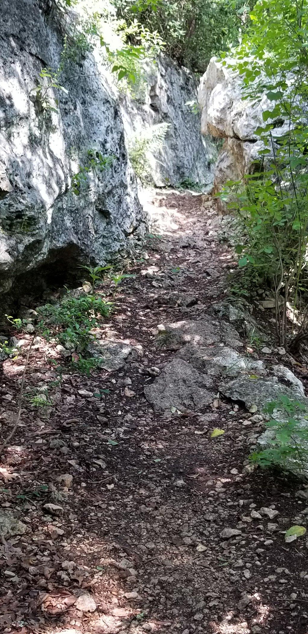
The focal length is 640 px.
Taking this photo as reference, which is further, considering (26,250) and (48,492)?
(26,250)

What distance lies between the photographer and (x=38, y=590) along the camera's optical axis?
10.4 feet

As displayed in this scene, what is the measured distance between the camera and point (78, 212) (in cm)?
736

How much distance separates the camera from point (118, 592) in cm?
327

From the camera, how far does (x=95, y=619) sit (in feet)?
10.0

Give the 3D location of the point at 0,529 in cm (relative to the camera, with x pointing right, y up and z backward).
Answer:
(-87, -121, -355)

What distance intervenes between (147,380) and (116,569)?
2.54m

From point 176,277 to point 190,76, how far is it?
11326 millimetres

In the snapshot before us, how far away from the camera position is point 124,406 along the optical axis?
5412 mm

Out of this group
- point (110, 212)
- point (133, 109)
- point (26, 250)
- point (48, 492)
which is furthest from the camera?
point (133, 109)

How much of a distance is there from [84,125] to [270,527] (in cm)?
550

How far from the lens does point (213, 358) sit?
616 cm

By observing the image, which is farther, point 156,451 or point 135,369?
point 135,369

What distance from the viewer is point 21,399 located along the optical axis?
5087mm

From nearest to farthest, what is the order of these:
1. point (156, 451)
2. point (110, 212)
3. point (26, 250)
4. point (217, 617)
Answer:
point (217, 617), point (156, 451), point (26, 250), point (110, 212)

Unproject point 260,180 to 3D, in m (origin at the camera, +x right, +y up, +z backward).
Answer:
(1.10, 1.39, -6.85)

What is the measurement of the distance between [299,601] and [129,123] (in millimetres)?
10367

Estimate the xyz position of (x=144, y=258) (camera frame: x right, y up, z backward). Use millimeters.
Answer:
(-134, 761, -8682)

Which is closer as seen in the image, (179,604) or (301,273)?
(179,604)

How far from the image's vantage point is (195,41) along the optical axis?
17.3 metres

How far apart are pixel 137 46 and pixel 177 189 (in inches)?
179

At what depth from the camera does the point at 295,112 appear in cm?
609

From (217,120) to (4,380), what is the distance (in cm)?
638
